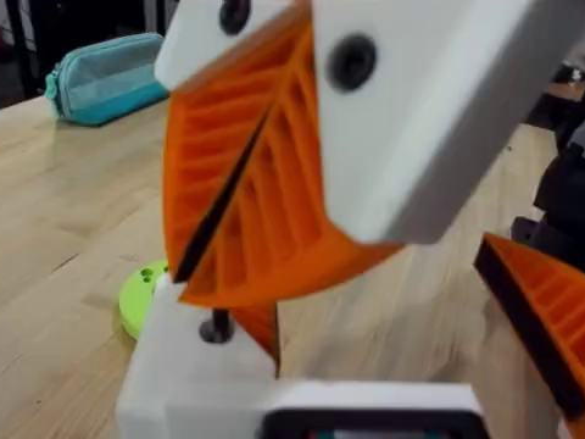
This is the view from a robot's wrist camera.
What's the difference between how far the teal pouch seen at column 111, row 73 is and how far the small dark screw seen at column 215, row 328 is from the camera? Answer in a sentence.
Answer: It's 45.2cm deeper.
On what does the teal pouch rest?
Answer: The teal pouch rests on the light wooden surface.
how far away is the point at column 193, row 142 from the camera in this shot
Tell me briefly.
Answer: 14.5cm from the camera.
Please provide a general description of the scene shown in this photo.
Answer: The photo shows a close view of white and orange ribbed gripper parts above a light wooden surface. A bright green rounded object is partly hidden behind a white part, and a teal zippered pouch lies farther back. The background is dark and somewhat blurred.
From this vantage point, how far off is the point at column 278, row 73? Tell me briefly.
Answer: Looks like 12.4cm.
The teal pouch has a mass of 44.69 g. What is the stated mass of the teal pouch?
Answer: The stated mass of the teal pouch is 44.69 g.
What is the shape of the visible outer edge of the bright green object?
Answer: The visible outer edge of the bright green object is curved and rounded.
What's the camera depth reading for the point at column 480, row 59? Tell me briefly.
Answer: 8.1cm or so.
